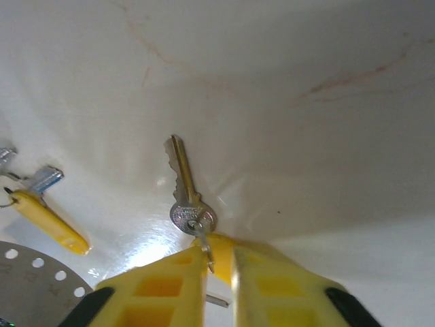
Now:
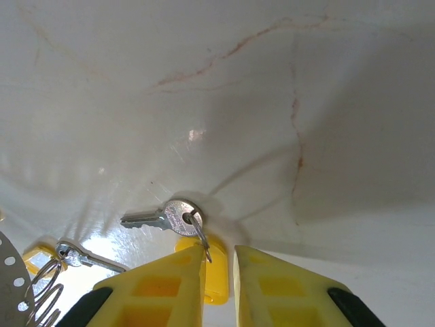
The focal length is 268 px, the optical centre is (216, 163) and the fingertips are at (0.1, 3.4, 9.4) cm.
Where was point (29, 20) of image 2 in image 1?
[140, 33]
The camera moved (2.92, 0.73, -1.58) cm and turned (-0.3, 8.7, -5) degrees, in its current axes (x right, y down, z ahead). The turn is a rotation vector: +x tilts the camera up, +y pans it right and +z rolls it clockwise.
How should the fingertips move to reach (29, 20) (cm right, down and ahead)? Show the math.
Match in image 1: (140, 33)
Lens distortion: small
Corrected for the turn = (140, 33) rotated by (0.3, -8.7, 5) degrees = (106, 16)
Shift in x = 106 − 29 = 77 px
Pixels from centre = 106 − 216 = -110 px
Depth = (focal length × move right − pixels from centre × move ahead) / shift = (268 × 2.92 − (-110) × (-1.58)) / 77 = (782.56 − 173.8) / 77 = 608.76 / 77 = 7.9 cm
Right of the camera = (x − centre x) × depth / focal length = (29 − 216) × 7.9 / 268 = -5.5 cm
Down from the camera = (y − centre y) × depth / focal length = (20 − 163) × 7.9 / 268 = -4.2 cm
From the fingertips = (right, down, depth) − fingertips = (-5.5, -4.2, 7.9) − (0.1, 3.4, 9.4) = (-5.6, -7.6, -1.5) cm
If I closed now, would that point be between the fingertips? no
